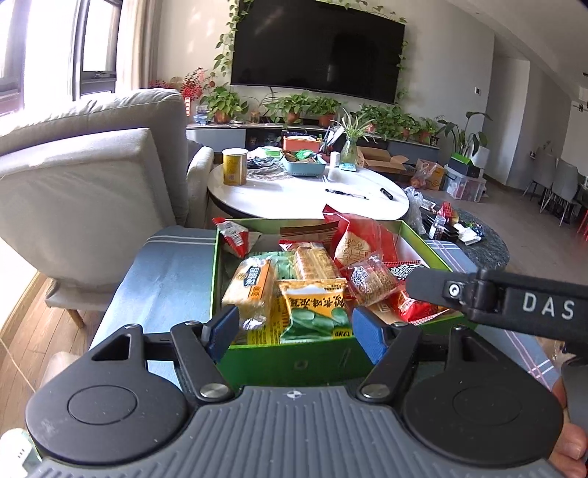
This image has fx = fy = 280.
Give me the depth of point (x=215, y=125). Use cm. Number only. 211.7
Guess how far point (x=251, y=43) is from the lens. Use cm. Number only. 188.8
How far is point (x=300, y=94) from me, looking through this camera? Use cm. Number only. 220.0
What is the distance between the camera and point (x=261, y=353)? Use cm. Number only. 19.5
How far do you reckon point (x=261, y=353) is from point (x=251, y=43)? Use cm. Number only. 251.0
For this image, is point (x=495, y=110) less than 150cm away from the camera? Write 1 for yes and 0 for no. 0
